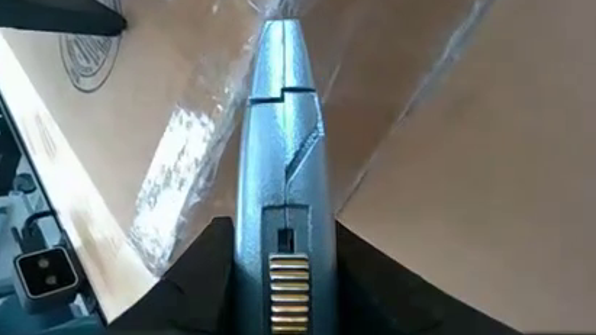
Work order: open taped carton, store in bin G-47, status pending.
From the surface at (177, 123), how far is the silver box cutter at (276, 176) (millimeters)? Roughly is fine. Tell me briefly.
roughly 87 millimeters
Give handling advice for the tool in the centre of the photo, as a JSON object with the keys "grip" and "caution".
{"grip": "hold it firmly by the body, away from the tip", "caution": "treat the tip as sharp and keep fingers clear of it"}
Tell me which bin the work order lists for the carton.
The work order lists bin G-47 for the carton.
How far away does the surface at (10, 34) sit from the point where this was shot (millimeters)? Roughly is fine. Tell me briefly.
I'd say 240 millimeters.
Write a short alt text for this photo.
Silvery tool held above brown cardboard
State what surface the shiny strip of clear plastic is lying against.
The shiny strip of clear plastic is against the brown cardboard.
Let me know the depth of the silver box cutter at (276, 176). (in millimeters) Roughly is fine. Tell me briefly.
It's 81 millimeters away.
